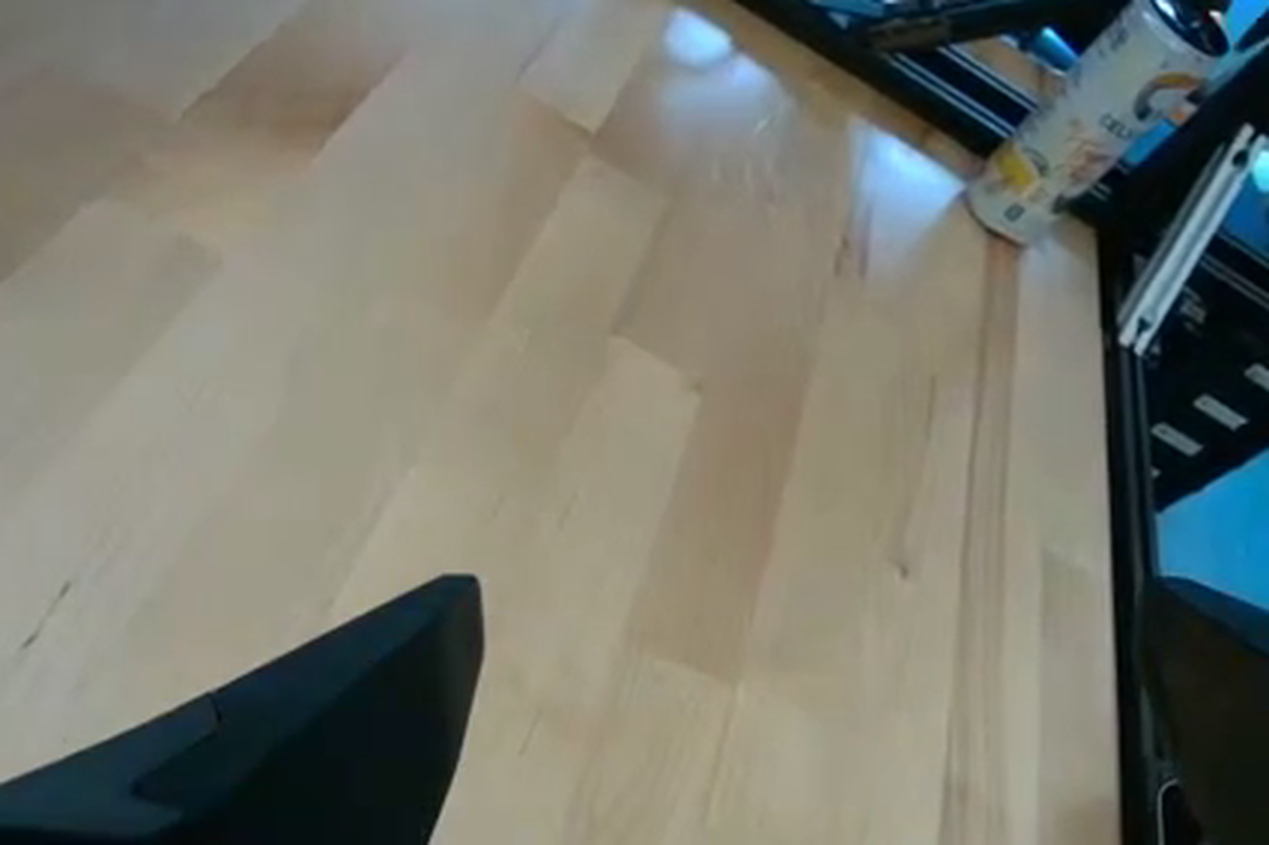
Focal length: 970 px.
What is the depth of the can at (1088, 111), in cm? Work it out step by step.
Physical size ≈ 4.8 cm
Opposite edges: (1063, 88), (1127, 147)
Apparent size = sqrt((1127 - 1063)^2 + (147 - 88)^2) = 87 px
Depth = focal length * physical size / apparent size = 970 * 4.8 / 87 = 53.5 cm
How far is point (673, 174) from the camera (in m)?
0.492
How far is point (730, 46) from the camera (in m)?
0.577
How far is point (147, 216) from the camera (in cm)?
34.6
